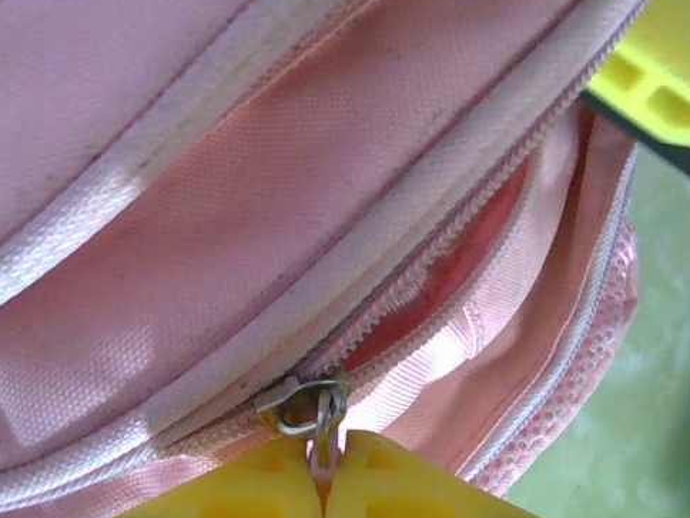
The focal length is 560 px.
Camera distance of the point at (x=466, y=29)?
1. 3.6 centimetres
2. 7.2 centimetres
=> 2
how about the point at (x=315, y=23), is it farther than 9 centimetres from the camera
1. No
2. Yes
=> 1
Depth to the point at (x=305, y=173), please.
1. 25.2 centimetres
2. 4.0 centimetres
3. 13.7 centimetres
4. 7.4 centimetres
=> 4
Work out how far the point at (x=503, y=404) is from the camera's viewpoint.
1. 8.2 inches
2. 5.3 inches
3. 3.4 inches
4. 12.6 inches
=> 2
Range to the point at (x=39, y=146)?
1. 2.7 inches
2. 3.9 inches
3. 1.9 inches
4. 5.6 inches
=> 1
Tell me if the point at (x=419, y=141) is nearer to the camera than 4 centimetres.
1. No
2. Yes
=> 1
